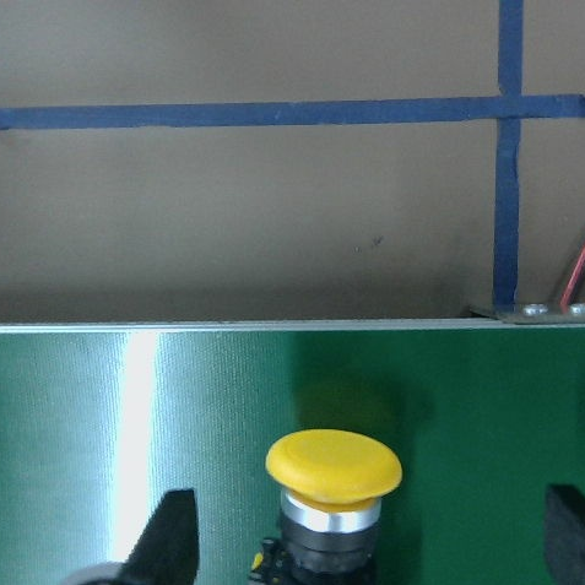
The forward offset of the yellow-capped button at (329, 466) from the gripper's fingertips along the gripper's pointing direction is 7 millimetres.
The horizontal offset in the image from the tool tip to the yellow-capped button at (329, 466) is 11 millimetres left.
